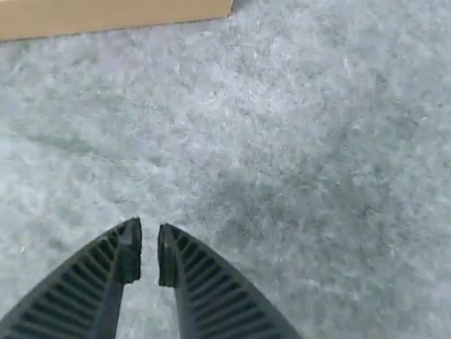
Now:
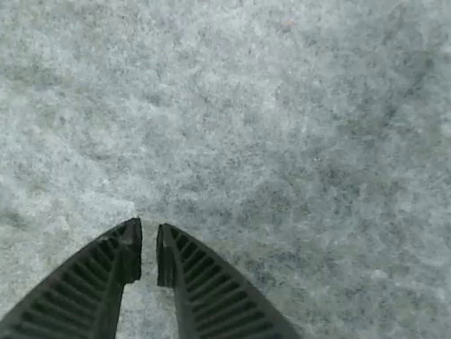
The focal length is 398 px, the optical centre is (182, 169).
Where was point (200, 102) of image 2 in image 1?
[188, 162]
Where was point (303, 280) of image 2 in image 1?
[261, 288]
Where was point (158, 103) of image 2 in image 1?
[158, 163]
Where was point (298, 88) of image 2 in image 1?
[256, 152]
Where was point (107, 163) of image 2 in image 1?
[123, 205]
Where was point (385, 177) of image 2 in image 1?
[318, 214]
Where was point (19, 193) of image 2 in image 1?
[62, 226]
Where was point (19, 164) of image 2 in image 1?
[63, 206]
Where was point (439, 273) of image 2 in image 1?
[358, 284]
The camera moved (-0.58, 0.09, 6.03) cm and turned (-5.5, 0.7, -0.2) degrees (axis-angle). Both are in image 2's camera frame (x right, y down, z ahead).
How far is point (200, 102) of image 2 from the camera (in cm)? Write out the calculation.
In image 1: (188, 162)
Lens distortion: small
With the camera's turn undone = (188, 162) rotated by (5.5, -0.7, 0.2) degrees = (183, 124)
Parallax in y = 124 − 102 = 22 px
Pixels from centre = 124 − 169 = -45 px
Depth = (focal length × move down − pixels from centre × move ahead) ÷ parallax = (398 × 0.09 − (-45) × 6.03) ÷ 22 = (35.82 − (-271.35)) ÷ 22 = 307.17 ÷ 22 = 14.0 cm
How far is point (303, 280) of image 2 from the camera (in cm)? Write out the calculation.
In image 1: (261, 288)
Lens distortion: small
With the camera's turn undone = (261, 288) rotated by (5.5, -0.7, 0.2) degrees = (254, 247)
Parallax in x = 254 − 303 = -49 px
Pixels from centre = 254 − 182 = 72 px
Depth = (focal length × move right − pixels from centre × move ahead) ÷ parallax = (398 × (-0.58) − 72 × 6.03) ÷ (-49) = (-230.84 − 434.16) ÷ (-49) = -665 ÷ (-49) = 13.6 cm
